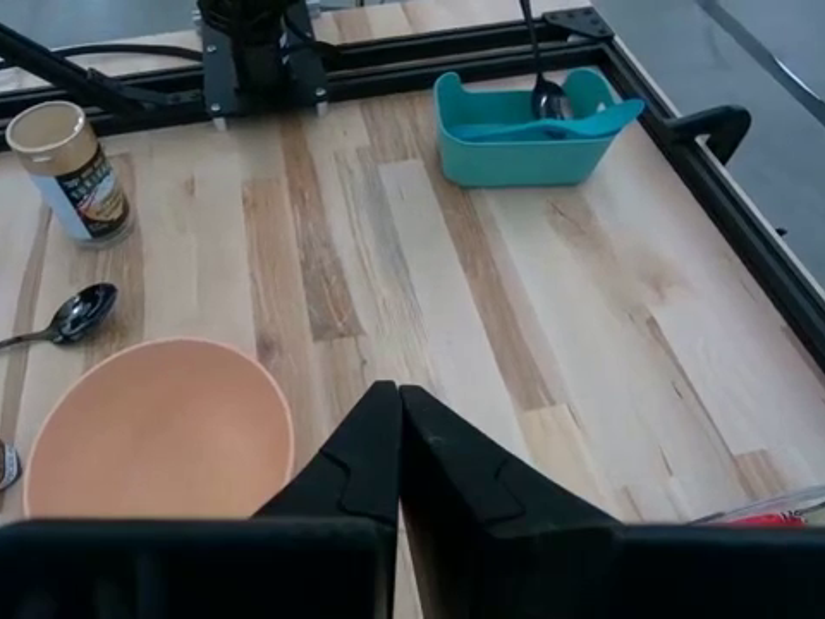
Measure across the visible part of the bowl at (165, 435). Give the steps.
Actual size ≈ 14.4 cm
Edges: (42, 428), (291, 428)
Size in pixels = 291 - 42 = 249 px
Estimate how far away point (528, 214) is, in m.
0.50
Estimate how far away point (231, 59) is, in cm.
59.0
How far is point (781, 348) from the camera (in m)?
0.41
